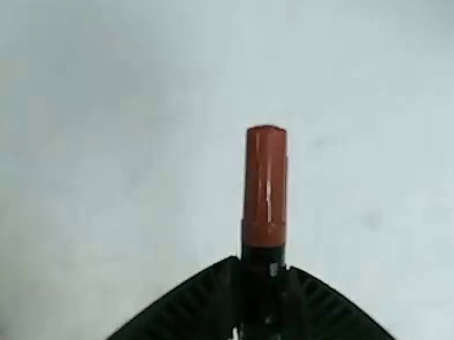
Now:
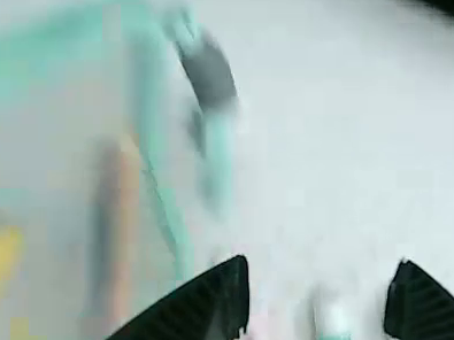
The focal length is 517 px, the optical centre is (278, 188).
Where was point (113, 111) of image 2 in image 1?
out of view
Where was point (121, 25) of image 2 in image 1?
out of view
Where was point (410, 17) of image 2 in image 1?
out of view
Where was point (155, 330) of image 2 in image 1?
on the gripper
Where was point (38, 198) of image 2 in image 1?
out of view
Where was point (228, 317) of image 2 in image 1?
on the gripper
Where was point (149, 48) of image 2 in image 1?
out of view
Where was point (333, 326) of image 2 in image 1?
out of view
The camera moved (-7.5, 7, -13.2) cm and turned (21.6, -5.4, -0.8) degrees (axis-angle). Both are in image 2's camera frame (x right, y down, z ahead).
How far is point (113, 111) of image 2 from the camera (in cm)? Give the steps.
In image 1: out of view, so can't triangulate
Depth by eye ≈ 42.1 cm
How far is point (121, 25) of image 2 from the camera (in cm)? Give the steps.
In image 1: out of view, so can't triangulate
Depth by eye ≈ 46.8 cm
